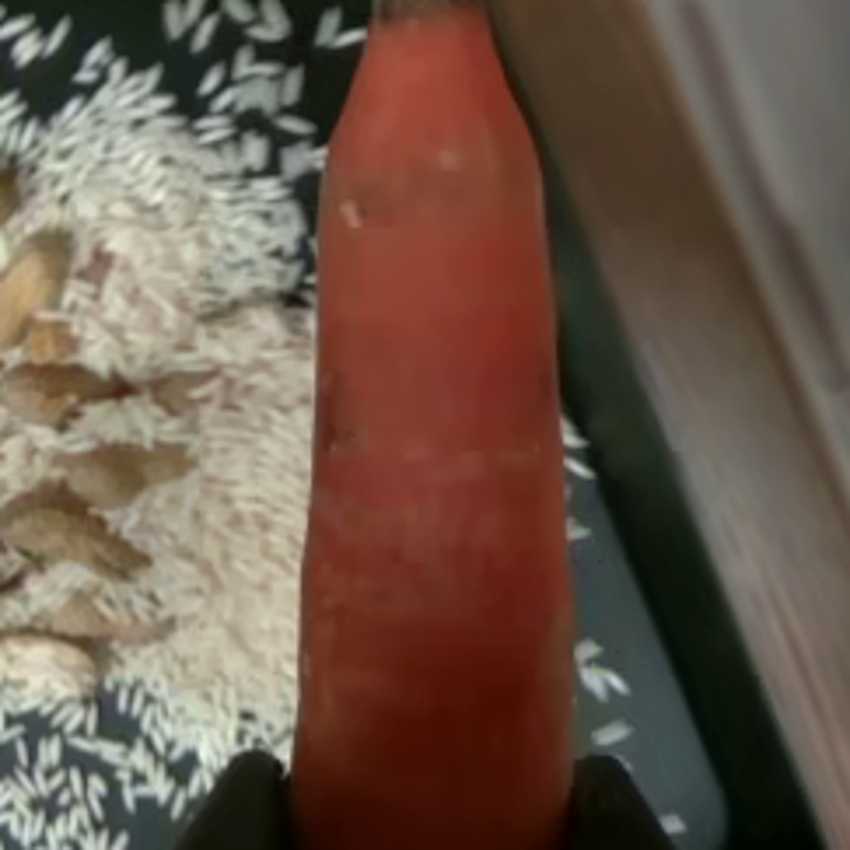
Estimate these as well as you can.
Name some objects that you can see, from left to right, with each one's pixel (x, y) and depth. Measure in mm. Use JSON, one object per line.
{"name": "peanut", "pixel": [36, 393], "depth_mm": 209}
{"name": "peanut", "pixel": [47, 341], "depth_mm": 211}
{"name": "peanut", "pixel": [106, 477], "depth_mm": 206}

